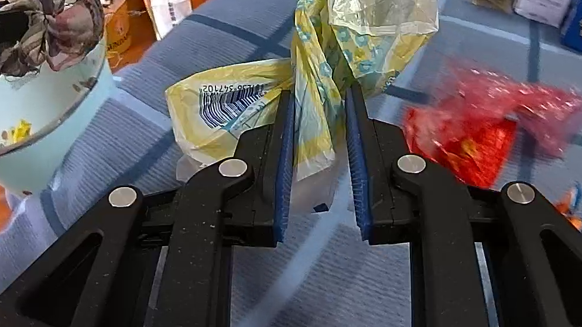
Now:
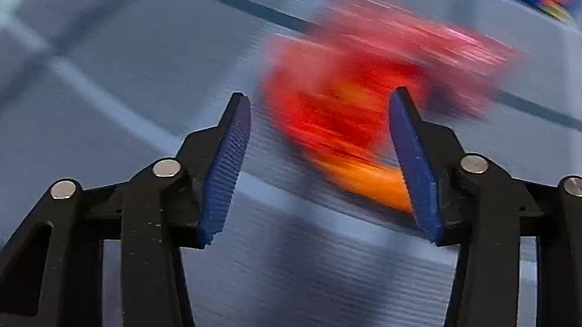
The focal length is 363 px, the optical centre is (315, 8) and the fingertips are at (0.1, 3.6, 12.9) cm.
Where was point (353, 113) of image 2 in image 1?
[470, 164]
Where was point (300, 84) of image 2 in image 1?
[427, 145]
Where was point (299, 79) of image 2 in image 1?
[425, 141]
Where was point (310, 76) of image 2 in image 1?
[432, 137]
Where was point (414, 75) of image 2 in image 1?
[510, 128]
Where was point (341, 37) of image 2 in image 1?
[448, 102]
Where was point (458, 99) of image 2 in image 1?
[546, 144]
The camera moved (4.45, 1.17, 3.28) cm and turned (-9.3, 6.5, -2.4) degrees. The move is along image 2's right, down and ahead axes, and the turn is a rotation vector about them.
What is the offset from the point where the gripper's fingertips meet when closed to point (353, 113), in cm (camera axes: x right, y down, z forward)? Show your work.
Match in image 1: (470, 164)
Lens distortion: too large to triangulate
Estimated depth ~ 16.2 cm
Right of the camera ~ 1.8 cm
Down from the camera ~ 4.9 cm
Offset = (right, down, depth) - fingertips = (1.8, 4.9, 16.2) - (0.1, 3.6, 12.9) = (1.7, 1.3, 3.3) cm
Between the fingers? no
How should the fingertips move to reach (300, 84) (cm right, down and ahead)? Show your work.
Match in image 1: (427, 145)
Lens distortion: too large to triangulate
Estimated depth ~ 17.1 cm
Right of the camera = (x - centre x) * depth / focal length = (300 - 315) * 17.1 / 363 = -0.7 cm
Down from the camera = (y - centre y) * depth / focal length = (84 - 8) * 17.1 / 363 = 3.6 cm
Offset = (right, down, depth) - fingertips = (-0.7, 3.6, 17.1) - (0.1, 3.6, 12.9) = (-0.8, 0.0, 4.2) cm
Between the fingers? no
